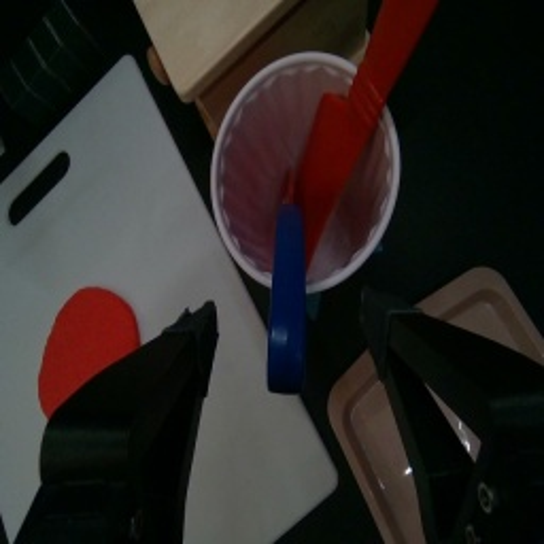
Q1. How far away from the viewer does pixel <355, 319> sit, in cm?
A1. 27.3 cm.

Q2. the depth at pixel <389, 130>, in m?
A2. 0.162 m.

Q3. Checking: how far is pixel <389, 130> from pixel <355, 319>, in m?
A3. 0.138 m.

